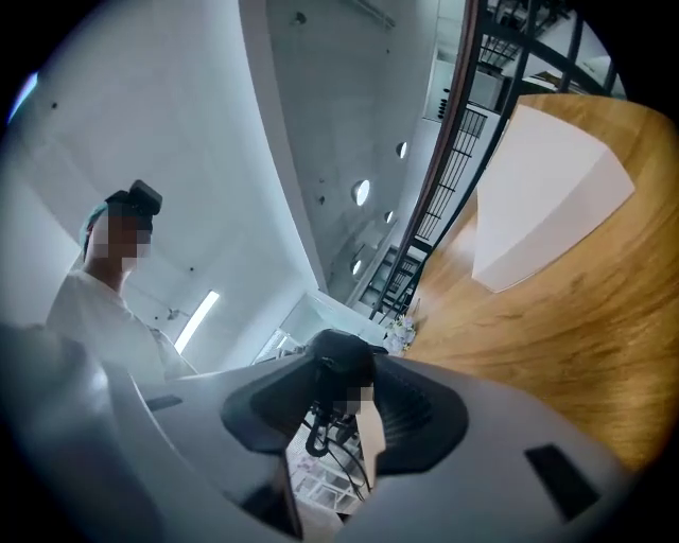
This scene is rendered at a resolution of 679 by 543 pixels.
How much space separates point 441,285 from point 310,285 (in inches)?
108.16

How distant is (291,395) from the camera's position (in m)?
0.071

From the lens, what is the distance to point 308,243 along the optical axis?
6.864 ft

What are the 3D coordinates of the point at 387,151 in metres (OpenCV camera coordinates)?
(1.505, -4.157, 4.435)

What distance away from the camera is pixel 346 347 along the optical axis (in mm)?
100

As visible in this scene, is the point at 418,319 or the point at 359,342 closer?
the point at 359,342

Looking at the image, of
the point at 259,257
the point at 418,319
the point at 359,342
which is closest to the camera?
the point at 359,342

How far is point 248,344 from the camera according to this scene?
9.001 ft

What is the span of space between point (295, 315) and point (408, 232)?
267.9 centimetres

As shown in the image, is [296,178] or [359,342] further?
[296,178]

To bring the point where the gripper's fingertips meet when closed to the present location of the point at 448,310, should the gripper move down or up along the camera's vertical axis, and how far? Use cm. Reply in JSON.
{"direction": "down", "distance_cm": 4.0}

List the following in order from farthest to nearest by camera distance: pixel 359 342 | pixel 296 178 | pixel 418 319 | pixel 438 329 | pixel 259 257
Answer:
pixel 259 257 > pixel 296 178 > pixel 418 319 > pixel 438 329 > pixel 359 342

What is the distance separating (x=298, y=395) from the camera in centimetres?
7.7

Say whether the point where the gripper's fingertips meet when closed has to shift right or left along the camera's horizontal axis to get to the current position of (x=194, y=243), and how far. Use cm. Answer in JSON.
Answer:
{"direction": "left", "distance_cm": 188.5}

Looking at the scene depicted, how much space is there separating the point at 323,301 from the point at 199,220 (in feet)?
7.633

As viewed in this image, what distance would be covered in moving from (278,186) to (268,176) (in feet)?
0.431

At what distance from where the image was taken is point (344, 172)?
3.798 metres

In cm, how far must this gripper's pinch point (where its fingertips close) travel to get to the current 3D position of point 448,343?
31.6

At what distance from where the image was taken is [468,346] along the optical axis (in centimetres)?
22.2

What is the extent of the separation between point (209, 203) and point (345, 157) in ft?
11.009

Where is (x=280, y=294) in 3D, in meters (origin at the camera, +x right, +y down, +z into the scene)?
(-1.224, 0.371, 3.028)

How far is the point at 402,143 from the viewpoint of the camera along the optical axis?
3.943 metres

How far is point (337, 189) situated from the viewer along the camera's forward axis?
397.5 centimetres

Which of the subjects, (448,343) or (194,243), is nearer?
(448,343)

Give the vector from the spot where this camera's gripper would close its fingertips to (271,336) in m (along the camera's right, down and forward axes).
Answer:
(-1.358, 1.115, 2.690)

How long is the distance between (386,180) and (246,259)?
5.357 m

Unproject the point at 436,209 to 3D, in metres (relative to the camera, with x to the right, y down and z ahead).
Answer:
(3.649, -2.575, 5.432)
